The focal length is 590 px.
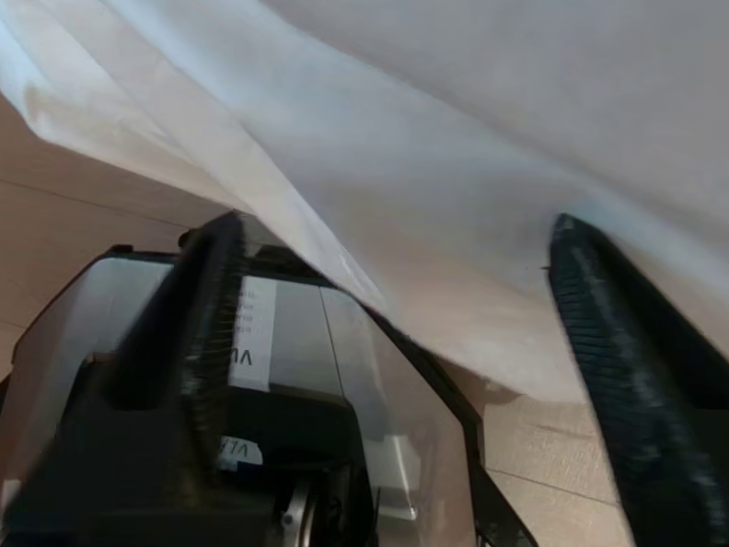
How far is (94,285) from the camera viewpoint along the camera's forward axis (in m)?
0.588

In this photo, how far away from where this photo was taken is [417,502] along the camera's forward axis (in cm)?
55.0

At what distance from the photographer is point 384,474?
0.545m

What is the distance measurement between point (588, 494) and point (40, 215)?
0.821m

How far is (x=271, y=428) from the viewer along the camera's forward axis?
0.548 meters

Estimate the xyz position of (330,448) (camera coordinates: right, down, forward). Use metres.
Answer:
(-0.031, 0.159, 0.545)

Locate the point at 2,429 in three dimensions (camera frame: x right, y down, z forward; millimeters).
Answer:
(-384, 165, 624)

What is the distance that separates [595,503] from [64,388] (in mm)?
637

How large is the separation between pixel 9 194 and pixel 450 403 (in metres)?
0.691

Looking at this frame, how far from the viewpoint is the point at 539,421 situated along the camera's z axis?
2.436 feet

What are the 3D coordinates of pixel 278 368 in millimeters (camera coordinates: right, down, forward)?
(-78, 86, 538)

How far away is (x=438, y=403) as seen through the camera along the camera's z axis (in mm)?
538

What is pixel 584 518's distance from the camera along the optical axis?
760 millimetres

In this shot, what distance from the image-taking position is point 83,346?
59.6 centimetres

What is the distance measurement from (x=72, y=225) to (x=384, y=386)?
1.774ft

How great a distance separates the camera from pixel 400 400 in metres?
0.531
